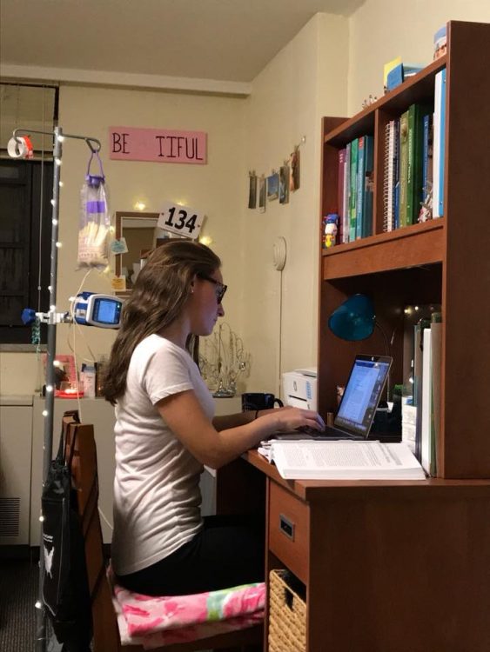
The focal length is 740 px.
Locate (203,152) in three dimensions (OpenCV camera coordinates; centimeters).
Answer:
(-23, -96, 411)

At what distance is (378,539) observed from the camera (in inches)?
54.0

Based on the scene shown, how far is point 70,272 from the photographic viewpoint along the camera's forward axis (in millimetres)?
3988

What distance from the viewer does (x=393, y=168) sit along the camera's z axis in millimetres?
1767

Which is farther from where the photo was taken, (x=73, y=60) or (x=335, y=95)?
(x=73, y=60)

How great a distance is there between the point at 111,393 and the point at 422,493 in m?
0.78

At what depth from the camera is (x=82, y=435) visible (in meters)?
1.58

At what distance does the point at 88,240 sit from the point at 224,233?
5.57 ft

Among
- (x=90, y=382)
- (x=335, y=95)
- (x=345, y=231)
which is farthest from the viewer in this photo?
(x=90, y=382)

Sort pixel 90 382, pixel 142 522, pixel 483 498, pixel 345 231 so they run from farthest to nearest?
pixel 90 382 > pixel 345 231 > pixel 142 522 > pixel 483 498

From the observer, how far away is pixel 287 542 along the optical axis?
150cm

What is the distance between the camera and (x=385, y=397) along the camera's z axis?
2.12 m

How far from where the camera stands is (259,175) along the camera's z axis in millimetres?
3883

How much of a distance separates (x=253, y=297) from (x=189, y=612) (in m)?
2.47

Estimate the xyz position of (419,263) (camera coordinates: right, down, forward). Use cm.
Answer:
(37, -13, 155)

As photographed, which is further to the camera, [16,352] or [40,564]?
[16,352]

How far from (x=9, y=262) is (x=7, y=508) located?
1.33 m

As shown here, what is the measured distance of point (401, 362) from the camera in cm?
215

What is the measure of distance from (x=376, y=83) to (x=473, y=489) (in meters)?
1.98

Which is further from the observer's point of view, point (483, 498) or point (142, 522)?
point (142, 522)

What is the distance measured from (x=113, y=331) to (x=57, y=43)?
1463 mm

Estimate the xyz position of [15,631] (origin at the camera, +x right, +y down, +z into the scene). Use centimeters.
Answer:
(-84, 112, 272)

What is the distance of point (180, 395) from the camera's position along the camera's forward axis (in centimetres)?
165
